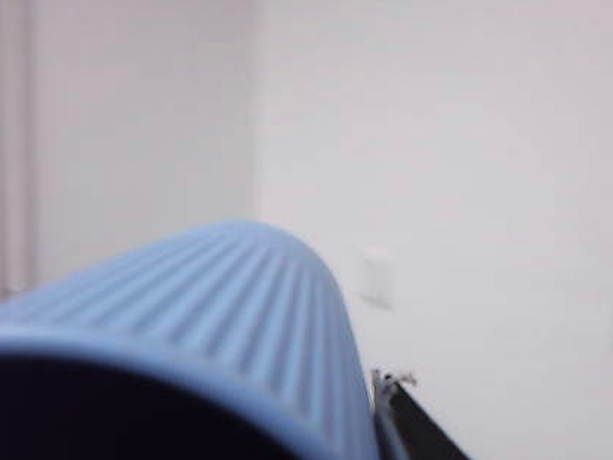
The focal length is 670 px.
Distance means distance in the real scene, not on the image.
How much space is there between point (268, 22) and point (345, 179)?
0.407m

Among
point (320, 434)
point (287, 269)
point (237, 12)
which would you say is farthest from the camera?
point (237, 12)

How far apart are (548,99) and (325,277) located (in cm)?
82.9

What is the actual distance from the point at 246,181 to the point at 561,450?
32.00 inches

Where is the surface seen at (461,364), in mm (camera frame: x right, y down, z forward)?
(250, 219, 1054)

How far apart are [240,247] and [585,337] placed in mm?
843

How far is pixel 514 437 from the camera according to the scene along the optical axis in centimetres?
97.8

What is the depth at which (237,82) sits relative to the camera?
1.380 m

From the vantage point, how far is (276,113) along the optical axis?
1426mm

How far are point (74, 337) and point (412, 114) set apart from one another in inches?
41.76

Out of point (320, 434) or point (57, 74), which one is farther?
point (57, 74)

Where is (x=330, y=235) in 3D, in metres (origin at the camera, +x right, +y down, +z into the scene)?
(0.048, 0.011, 1.301)

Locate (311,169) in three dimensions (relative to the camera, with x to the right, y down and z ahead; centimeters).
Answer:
(1.1, -12.0, 133.1)

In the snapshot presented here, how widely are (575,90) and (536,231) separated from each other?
198 millimetres

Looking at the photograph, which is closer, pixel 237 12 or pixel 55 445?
pixel 55 445

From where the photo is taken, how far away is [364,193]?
1207 millimetres

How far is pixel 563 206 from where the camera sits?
0.894 metres

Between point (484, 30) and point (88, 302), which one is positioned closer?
point (88, 302)

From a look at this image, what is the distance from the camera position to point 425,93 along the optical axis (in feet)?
3.546

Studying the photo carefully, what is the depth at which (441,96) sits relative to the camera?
3.458 ft

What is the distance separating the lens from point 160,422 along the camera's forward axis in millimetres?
165

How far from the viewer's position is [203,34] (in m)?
1.345

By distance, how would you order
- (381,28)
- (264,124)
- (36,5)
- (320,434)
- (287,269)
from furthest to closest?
(264,124) > (36,5) > (381,28) > (287,269) > (320,434)
